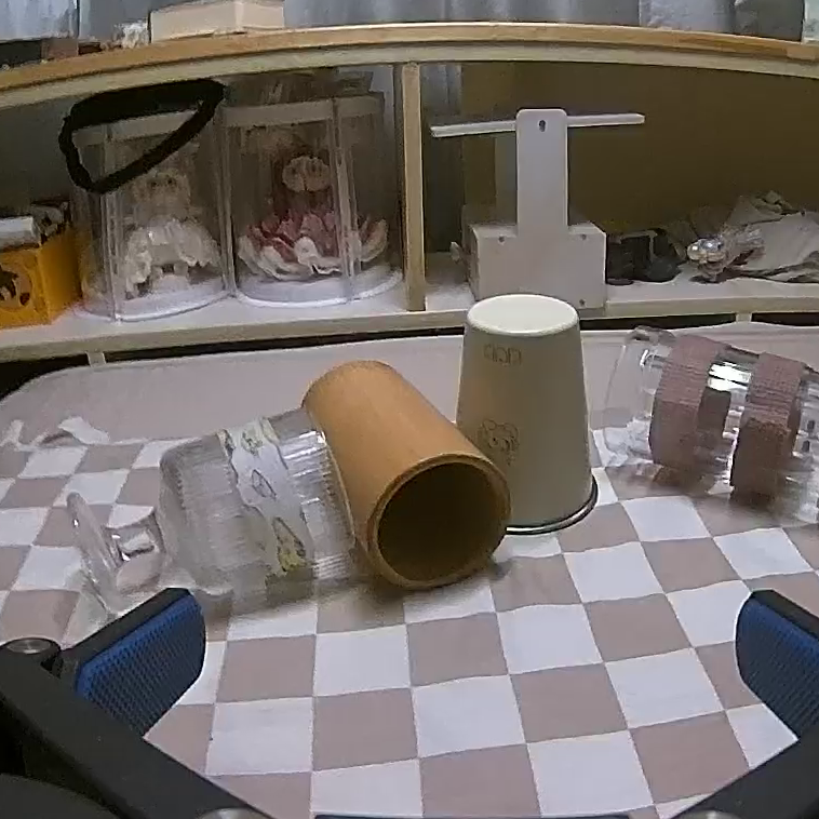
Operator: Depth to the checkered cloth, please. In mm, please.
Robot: about 317 millimetres
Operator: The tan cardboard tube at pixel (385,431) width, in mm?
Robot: about 60 millimetres
